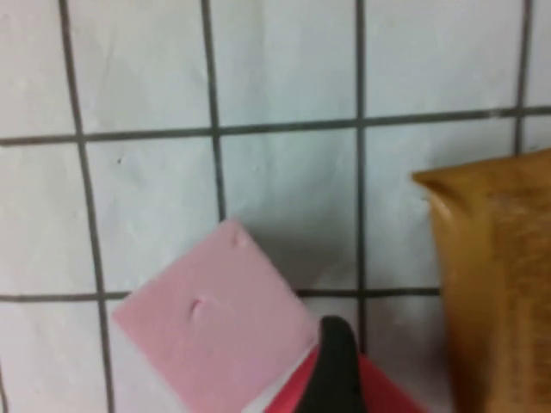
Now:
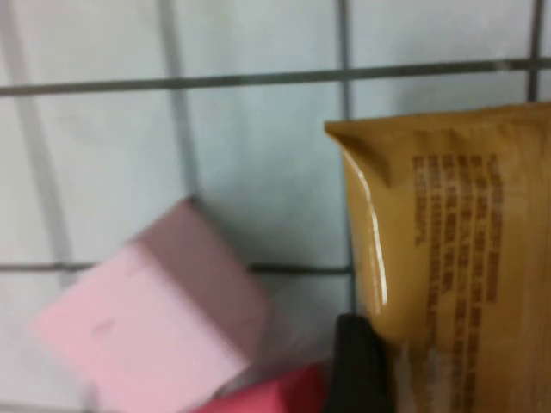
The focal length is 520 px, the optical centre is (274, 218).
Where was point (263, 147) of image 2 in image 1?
[287, 185]
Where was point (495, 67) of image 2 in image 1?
[488, 115]
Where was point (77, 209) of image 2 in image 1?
[119, 242]
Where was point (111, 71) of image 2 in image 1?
[155, 121]
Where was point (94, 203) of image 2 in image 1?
[134, 236]
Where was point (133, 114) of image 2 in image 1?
[173, 157]
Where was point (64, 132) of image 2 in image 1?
[110, 173]
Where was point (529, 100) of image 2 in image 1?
[517, 143]
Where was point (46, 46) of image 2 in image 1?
[99, 100]
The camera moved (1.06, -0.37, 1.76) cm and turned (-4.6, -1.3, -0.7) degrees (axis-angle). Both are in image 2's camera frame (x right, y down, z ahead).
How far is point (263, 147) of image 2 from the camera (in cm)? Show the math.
In image 1: (287, 185)
Lens distortion: small
Corrected for the turn = (287, 185) rotated by (4.6, 1.3, 0.7) degrees = (300, 143)
Shift in x = 300 - 263 = 37 px
Pixels from centre = 300 - 274 = 26 px
Depth = (focal length * move right - pixels from centre * move ahead) / shift = (520 * 1.06 - 26 * 1.76) / 37 = (551.2 - 45.76) / 37 = 505.44 / 37 = 13.7 cm
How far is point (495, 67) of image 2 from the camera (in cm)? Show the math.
In image 1: (488, 115)
Lens distortion: small
Corrected for the turn = (488, 115) rotated by (4.6, 1.3, 0.7) degrees = (508, 72)
Shift in x = 508 - 495 = 13 px
Pixels from centre = 508 - 274 = 234 px
Depth = (focal length * move right - pixels from centre * move ahead) / shift = (520 * 1.06 - 234 * 1.76) / 13 = (551.2 - 411.84) / 13 = 139.36 / 13 = 10.7 cm
